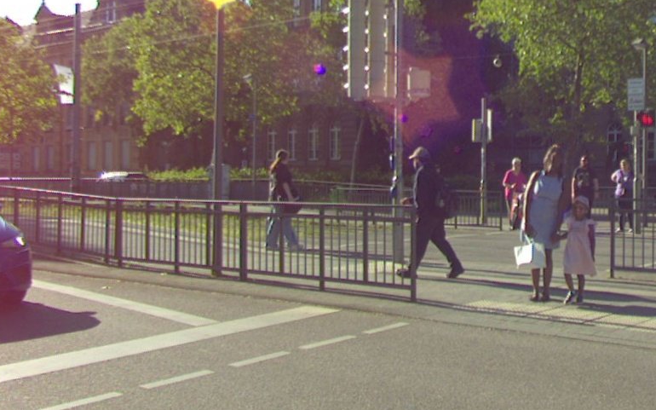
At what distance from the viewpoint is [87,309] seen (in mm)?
10056

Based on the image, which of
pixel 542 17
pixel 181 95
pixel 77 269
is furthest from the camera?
pixel 181 95

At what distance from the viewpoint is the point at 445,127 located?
50788mm

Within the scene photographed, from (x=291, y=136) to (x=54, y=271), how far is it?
1898 inches

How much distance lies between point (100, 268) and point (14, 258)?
3.27 meters

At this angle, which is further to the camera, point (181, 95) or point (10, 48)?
point (181, 95)

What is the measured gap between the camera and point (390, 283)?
35.8 feet

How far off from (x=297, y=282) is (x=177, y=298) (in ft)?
4.99

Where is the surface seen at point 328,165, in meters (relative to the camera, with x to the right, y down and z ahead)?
(0.18, -2.63, 58.68)

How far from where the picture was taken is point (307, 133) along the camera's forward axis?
198 ft

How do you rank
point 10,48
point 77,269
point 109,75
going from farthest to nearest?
point 109,75
point 10,48
point 77,269

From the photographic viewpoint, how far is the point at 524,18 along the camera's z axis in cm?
3403

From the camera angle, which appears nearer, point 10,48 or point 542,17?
point 542,17

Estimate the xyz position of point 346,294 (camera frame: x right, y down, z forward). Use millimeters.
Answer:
(241, 990, 9897)

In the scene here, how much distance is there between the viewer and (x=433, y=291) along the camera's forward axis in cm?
1006

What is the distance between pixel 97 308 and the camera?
9.92 metres

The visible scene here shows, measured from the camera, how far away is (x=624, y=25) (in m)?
33.9

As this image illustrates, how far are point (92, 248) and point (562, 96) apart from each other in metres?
25.7

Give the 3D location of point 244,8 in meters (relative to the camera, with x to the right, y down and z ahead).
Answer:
(-4.47, -10.64, 48.32)

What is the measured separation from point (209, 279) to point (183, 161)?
2701 inches

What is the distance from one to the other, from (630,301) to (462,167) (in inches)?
1705

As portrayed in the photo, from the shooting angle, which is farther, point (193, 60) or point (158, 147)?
point (158, 147)

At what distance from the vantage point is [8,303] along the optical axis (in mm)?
10399
